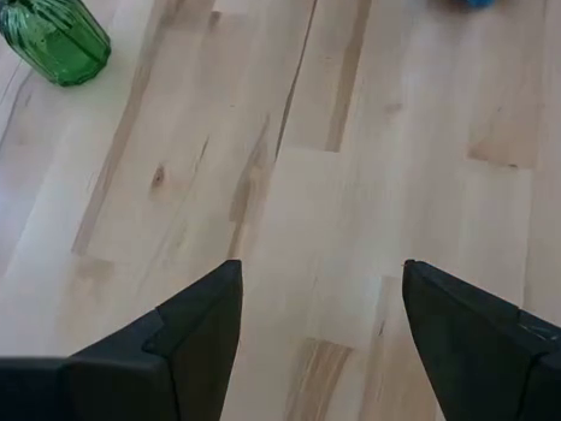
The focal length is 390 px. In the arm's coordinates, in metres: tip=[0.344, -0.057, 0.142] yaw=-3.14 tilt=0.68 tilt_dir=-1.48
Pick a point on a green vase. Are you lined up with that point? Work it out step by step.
Green vase: at (52, 36)
Spot straight below the gripper: (323, 313)
Error right in the image ≈ -0.193 m
Error up in the image ≈ 0.194 m
Image right, in the arm's axes = (cos(yaw), sin(yaw)) = (cos(-3.14), sin(-3.14)) = (-1.000, -0.002)
Image up, in the arm's axes = (-sin(yaw), cos(yaw)) = (0.002, -1.000)
Move = error right × image right + error up × image up = -0.193 × (-1.000, -0.002) + 0.194 × (0.002, -1.000) = (0.193, -0.194) m
New position = tip + move = (0.344, -0.057) + (0.193, -0.194) = (0.537, -0.251) m
Length of the move = √(0.193² + (-0.194)²) = 0.274 m
Lined up (within 0.02 m)? 0.274 ≥ 0.02, so no
